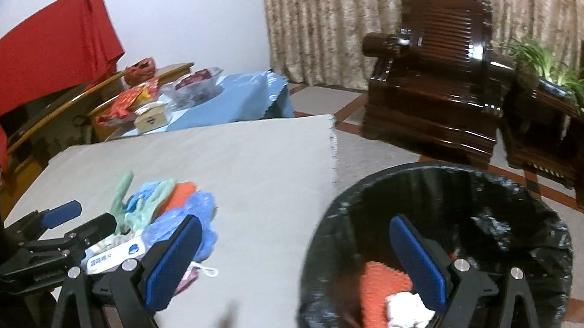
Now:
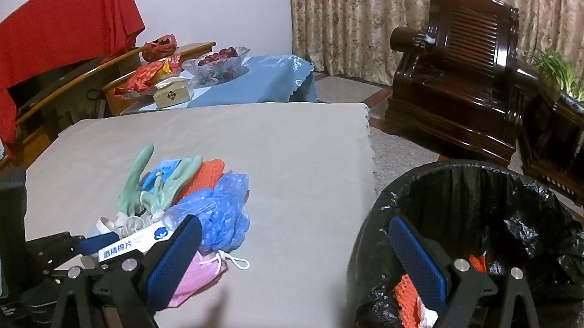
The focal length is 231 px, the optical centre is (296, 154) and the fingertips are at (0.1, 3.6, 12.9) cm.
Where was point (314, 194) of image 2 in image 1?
[274, 207]
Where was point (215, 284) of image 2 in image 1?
[185, 289]
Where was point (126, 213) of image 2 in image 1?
[113, 233]
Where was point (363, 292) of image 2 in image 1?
[305, 294]
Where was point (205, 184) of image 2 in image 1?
[178, 204]
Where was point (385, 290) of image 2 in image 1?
[326, 291]
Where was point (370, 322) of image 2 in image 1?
[310, 320]
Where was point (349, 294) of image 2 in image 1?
[298, 295]
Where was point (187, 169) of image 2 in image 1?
[163, 191]
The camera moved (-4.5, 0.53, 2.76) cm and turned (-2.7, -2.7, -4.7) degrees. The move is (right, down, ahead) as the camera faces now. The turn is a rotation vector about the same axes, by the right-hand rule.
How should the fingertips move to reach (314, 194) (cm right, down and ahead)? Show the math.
In image 1: (274, 207)
Lens distortion: small
Corrected for the turn = (274, 207) rotated by (2.7, 2.7, 4.7) degrees = (281, 194)
Shift in x = 281 − 314 = -33 px
Pixels from centre = 281 − 296 = -15 px
Depth = (focal length × move right − pixels from centre × move ahead) / shift = (231 × (-4.5) − (-15) × 2.76) / (-33) = (-1039.5 − (-41.4)) / (-33) = -998.1 / (-33) = 30.2 cm
Right of the camera = (x − centre x) × depth / focal length = (314 − 296) × 30.2 / 231 = 2.4 cm
Down from the camera = (y − centre y) × depth / focal length = (194 − 154) × 30.2 / 231 = 5.2 cm
Offset = (right, down, depth) − fingertips = (2.4, 5.2, 30.2) − (0.1, 3.6, 12.9) = (2.3, 1.6, 17.3) cm
Between the fingers? no
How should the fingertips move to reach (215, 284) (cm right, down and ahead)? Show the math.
In image 1: (185, 289)
Lens distortion: too large to triangulate
Depth ≈ 19.9 cm
Right of the camera ≈ -8.3 cm
Down from the camera ≈ 13.4 cm
Offset = (right, down, depth) − fingertips = (-8.3, 13.4, 19.9) − (0.1, 3.6, 12.9) = (-8.4, 9.8, 7.0) cm
Between the fingers? no
